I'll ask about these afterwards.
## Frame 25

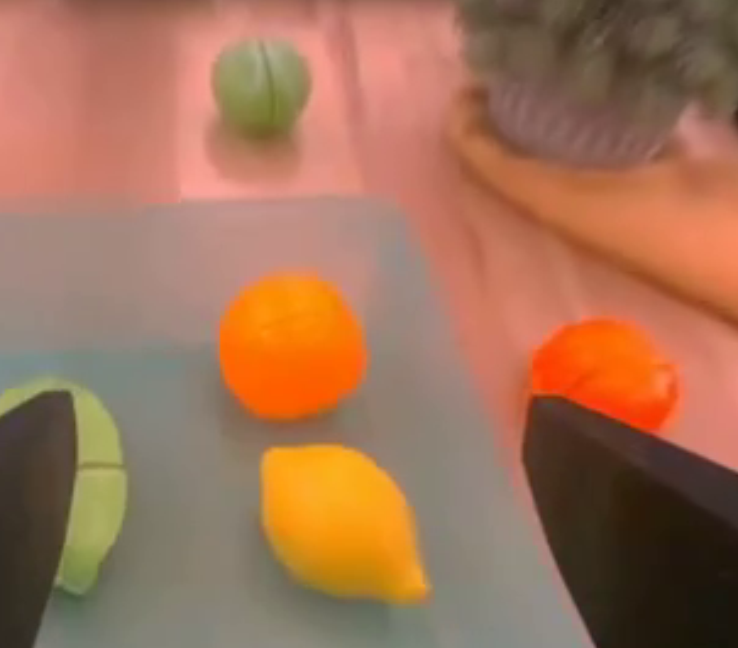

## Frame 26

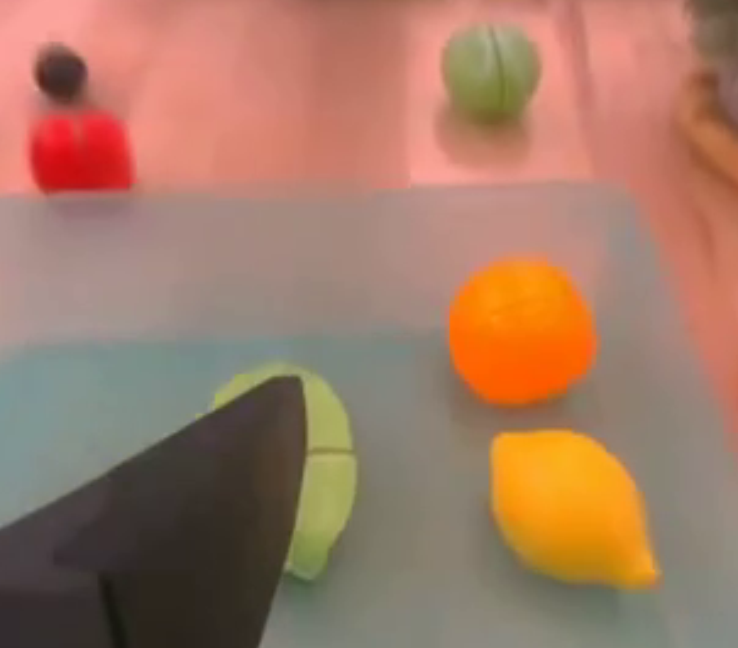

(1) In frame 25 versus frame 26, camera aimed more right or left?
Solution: right
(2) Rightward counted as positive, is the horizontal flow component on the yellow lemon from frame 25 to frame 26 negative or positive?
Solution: positive
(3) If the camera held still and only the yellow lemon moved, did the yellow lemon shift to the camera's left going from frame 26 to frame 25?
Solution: yes
